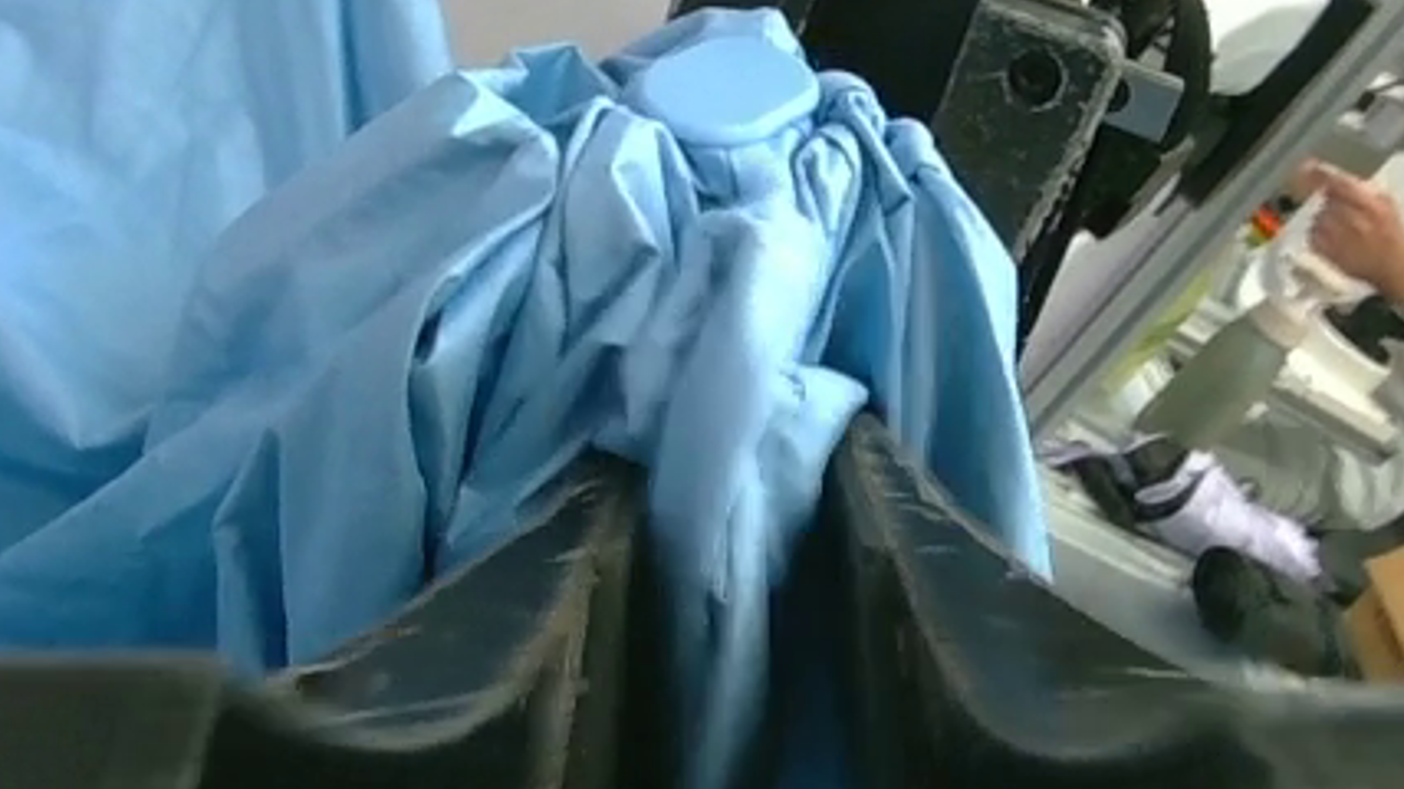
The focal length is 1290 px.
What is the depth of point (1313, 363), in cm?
140.7
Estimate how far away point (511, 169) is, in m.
0.140
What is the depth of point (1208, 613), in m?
0.912
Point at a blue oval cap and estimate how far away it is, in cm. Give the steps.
Pixel: (728, 90)
Endpoints: (629, 92), (817, 92)
Apparent size = 817 − 629 = 188 px
Actual size ≈ 2.1 cm
Distance = focal length × actual size ÷ apparent size = 1290 × 2.1 ÷ 188 = 14.4 cm
